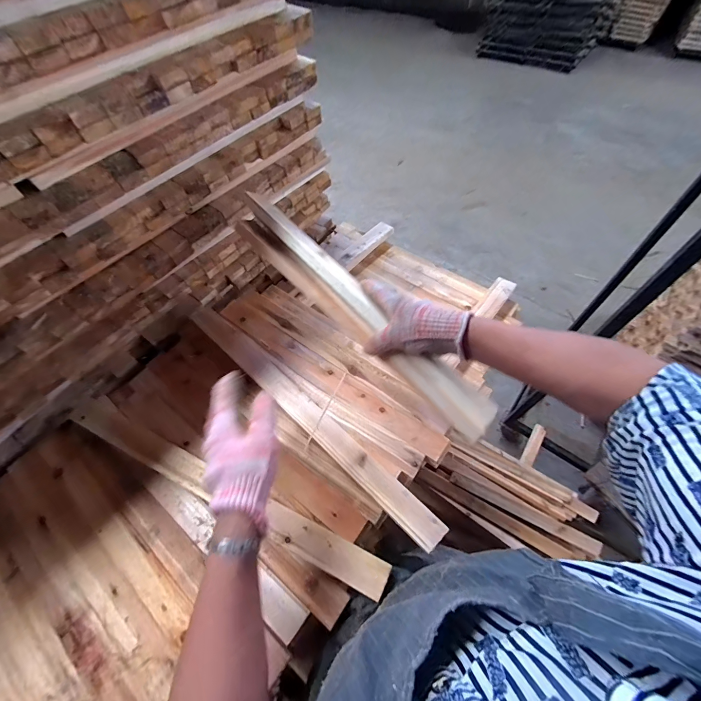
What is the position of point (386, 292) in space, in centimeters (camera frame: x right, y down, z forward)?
(4.9, -8.0, 44.9)

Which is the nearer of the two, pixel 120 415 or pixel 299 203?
pixel 120 415

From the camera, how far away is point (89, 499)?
0.50 metres

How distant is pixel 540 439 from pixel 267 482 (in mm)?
1425

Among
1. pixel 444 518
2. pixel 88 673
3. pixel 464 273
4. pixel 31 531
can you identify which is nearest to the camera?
pixel 88 673

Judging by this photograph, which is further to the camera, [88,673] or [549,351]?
[88,673]

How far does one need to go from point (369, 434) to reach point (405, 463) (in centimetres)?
7.1

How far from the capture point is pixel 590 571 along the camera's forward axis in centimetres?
23.5

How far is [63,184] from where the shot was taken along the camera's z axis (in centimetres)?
43.1

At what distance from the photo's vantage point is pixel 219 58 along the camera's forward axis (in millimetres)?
475

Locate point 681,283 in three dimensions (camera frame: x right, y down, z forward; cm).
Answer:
(173.9, -35.2, 171.2)

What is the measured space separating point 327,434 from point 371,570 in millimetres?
188

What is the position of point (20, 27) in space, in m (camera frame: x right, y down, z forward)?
(-0.345, -0.338, 0.341)

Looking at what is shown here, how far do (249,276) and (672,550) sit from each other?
2.518ft

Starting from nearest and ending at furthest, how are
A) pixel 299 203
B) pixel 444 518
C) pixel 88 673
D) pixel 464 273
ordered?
pixel 88 673
pixel 299 203
pixel 444 518
pixel 464 273

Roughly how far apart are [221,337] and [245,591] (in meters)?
0.44

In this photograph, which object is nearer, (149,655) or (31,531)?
(149,655)

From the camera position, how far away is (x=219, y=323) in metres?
0.66

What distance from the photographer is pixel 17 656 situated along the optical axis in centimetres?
40.4

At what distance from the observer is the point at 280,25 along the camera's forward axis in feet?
1.70

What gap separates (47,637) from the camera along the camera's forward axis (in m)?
0.41

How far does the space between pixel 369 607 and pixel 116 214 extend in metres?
0.66

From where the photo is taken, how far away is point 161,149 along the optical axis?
0.49 metres
